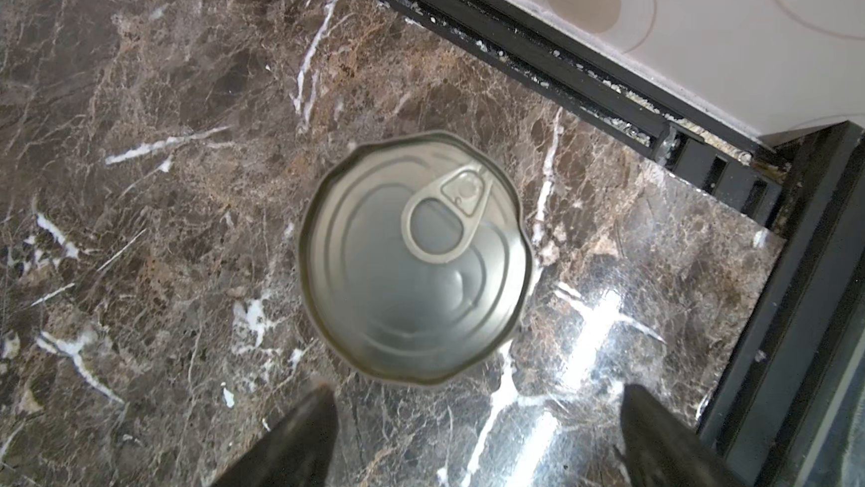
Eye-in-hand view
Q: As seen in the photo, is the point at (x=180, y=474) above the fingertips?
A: No.
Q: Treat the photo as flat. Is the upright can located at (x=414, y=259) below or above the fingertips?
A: Above.
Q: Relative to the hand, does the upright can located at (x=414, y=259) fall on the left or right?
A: Left.
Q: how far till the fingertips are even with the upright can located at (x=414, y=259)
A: About 24 mm.
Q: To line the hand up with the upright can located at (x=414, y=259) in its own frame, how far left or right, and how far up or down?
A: 18 mm to the left, 29 mm up.
